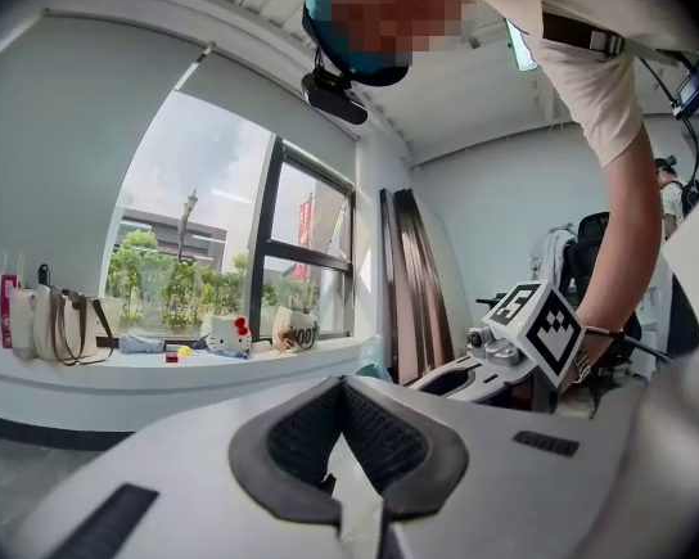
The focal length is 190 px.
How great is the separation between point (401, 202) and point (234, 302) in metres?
1.685

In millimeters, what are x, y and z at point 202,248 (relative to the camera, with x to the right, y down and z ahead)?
(-876, -189, 980)

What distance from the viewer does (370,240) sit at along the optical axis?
1.749m

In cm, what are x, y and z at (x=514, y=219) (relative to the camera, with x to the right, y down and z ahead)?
(191.4, -70.3, 183.2)

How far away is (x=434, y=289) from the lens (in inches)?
59.31

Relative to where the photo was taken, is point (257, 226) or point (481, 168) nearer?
point (257, 226)

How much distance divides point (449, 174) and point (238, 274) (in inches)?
110.23

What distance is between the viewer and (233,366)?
28.97 inches

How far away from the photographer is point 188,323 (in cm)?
89.7

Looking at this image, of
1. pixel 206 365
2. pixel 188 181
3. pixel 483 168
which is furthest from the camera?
pixel 483 168

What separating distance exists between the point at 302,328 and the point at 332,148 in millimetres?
1748

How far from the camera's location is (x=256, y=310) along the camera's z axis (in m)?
1.143

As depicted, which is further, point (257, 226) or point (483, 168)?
point (483, 168)

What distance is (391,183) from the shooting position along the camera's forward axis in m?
2.087

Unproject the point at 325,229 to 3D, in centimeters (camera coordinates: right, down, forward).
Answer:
(-21.5, -46.0, 173.5)

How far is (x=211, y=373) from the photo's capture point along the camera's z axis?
0.662 metres

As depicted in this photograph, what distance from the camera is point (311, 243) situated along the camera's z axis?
1.607 m

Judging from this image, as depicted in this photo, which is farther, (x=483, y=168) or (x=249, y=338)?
(x=483, y=168)

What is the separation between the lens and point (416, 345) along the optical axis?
1.533 meters

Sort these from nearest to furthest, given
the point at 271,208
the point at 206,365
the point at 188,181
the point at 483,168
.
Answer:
the point at 206,365 → the point at 188,181 → the point at 271,208 → the point at 483,168

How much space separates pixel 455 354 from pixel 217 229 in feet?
6.378

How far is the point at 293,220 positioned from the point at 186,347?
1.145m

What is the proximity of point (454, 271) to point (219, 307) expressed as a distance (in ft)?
7.147
